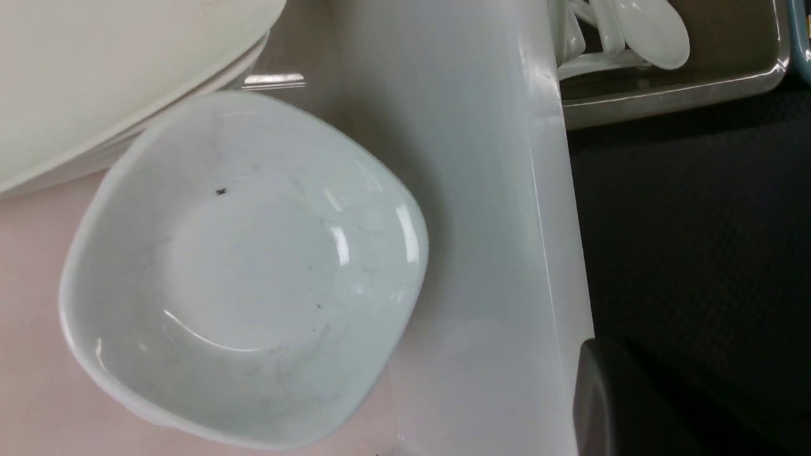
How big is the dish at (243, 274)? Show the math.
Actual size ≈ 12.7 cm
Edges: (166, 424), (321, 122)
Size in the image = √((321 − 166)² + (424 − 122)²) = 339 px
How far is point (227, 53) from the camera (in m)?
0.233
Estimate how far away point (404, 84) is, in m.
0.272
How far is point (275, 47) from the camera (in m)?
0.309
